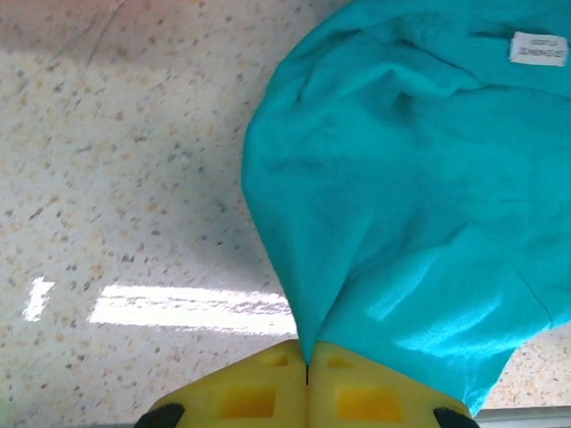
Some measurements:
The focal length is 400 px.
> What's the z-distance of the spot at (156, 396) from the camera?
Depth: 20.7 centimeters.
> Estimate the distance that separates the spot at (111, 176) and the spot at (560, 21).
roughly 26.4 centimeters
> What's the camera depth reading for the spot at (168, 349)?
The depth is 20.5 centimeters.
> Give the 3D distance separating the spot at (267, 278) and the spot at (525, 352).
My estimate is 20.5 centimeters.
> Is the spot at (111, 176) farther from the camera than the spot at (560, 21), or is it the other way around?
The spot at (560, 21) is the more distant one.
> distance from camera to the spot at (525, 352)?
Around 27.7 centimeters.
